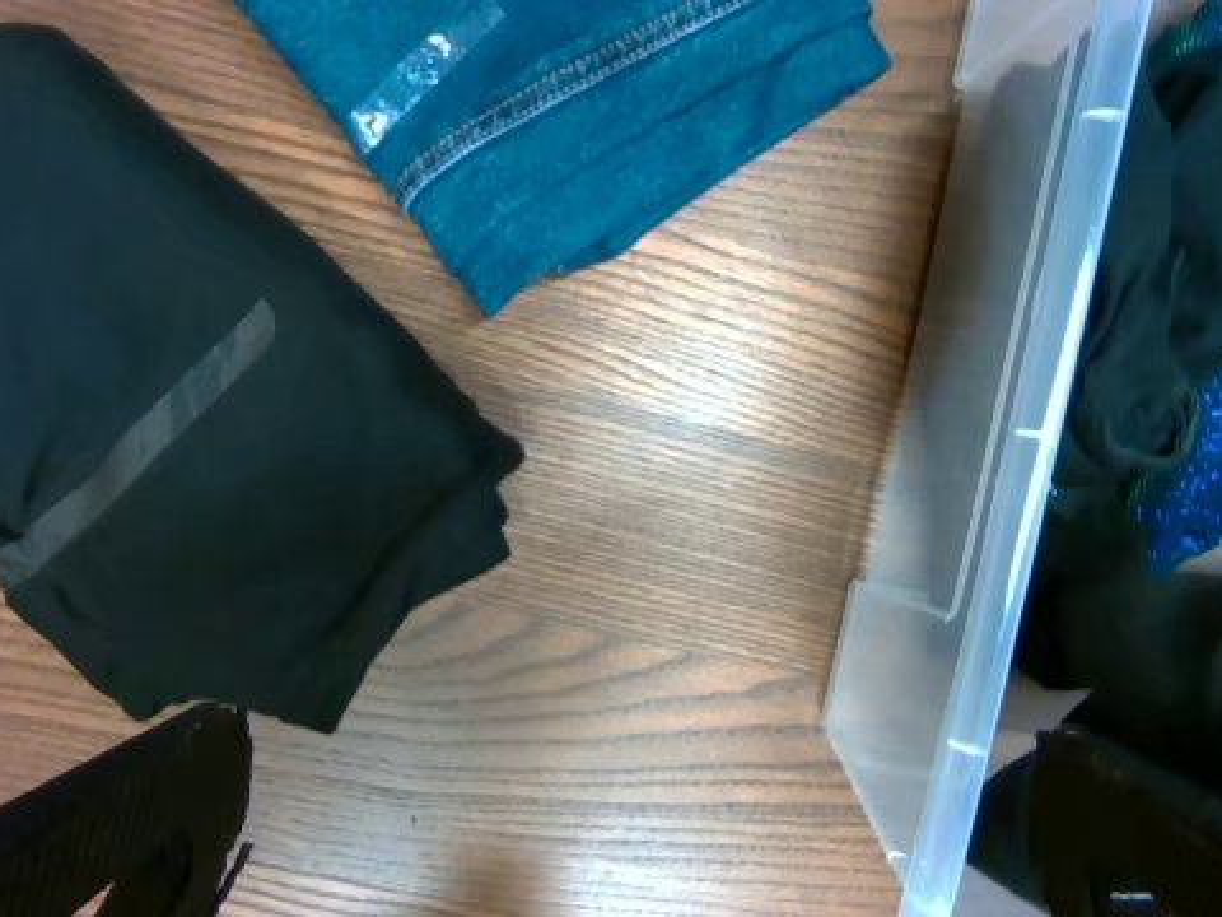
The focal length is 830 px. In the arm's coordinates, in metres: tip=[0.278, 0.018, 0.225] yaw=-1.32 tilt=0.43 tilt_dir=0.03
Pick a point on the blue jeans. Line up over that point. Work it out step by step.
Blue jeans: at (543, 115)
Spot straight below the gripper: (581, 522)
Error right in the image ≈ -0.015 m
Error up in the image ≈ 0.142 m
Image right, in the arm's axes = (cos(yaw), sin(yaw)) = (cos(-1.32), sin(-1.32)) = (0.248, -0.969)
Image up, in the arm's axes = (-sin(yaw), cos(yaw)) = (0.969, 0.248)
Move = error right × image right + error up × image up = -0.015 × (0.248, -0.969) + 0.142 × (0.969, 0.248) = (0.134, 0.050) m
Goal = tip + move = (0.278, 0.018) + (0.134, 0.050) = (0.412, 0.068) m
Length of the move = √(0.134² + 0.050²) = 0.143 m
Lined up before the move (within 0.02 m)? 0.143 ≥ 0.02, so no
